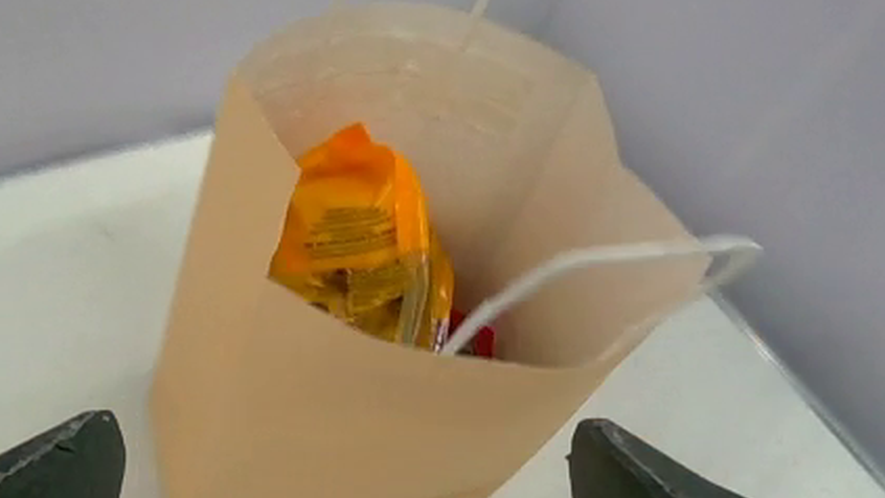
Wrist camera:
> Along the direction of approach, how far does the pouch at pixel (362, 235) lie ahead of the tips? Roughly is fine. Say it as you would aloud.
nineteen centimetres
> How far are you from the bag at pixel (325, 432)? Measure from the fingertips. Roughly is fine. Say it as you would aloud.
twenty-three centimetres
